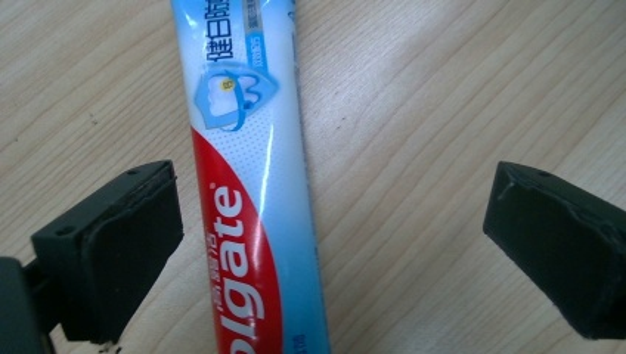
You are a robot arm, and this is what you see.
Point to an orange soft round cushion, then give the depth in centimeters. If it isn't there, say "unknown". unknown
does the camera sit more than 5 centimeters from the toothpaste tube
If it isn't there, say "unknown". yes
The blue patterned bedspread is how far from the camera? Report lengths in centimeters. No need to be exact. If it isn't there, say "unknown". unknown
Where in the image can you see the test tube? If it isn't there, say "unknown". unknown
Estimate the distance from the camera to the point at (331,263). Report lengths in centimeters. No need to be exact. about 13 centimeters
